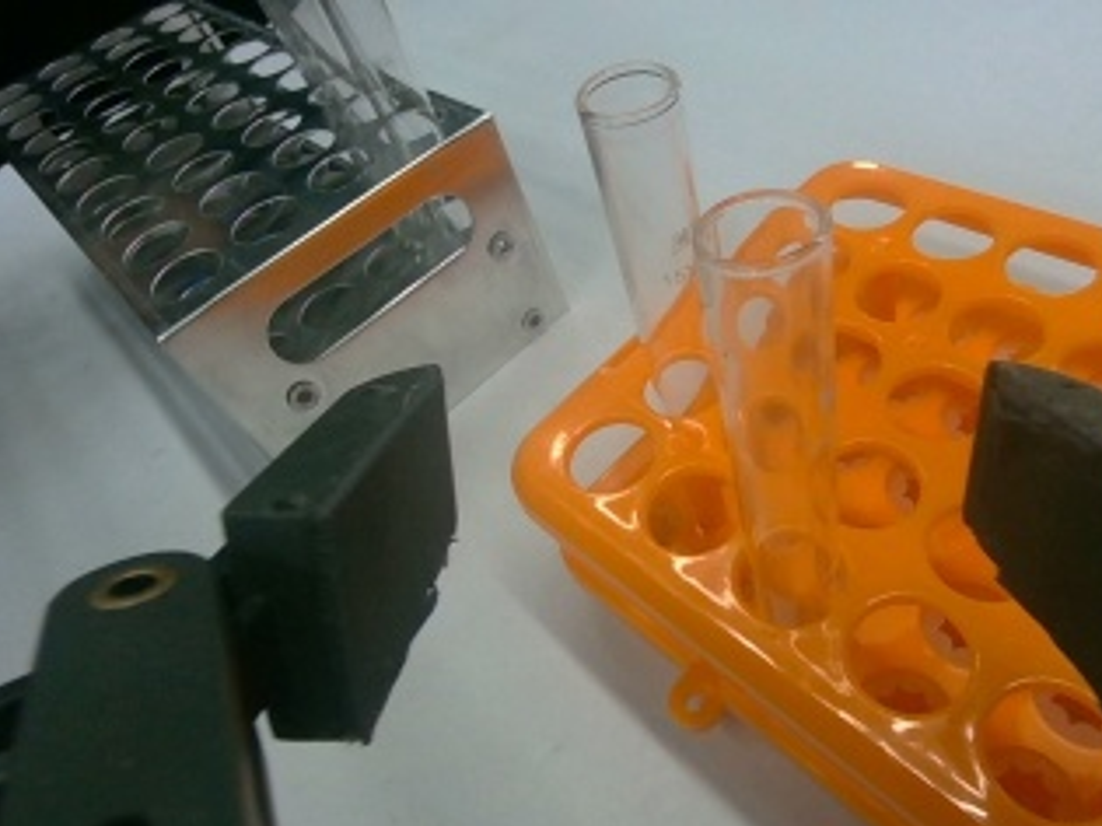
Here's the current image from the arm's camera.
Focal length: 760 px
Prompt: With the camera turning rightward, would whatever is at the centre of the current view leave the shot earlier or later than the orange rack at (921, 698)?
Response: earlier

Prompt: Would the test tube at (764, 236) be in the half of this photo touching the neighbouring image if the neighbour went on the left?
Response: no

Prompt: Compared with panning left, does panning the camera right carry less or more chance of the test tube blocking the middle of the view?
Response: more

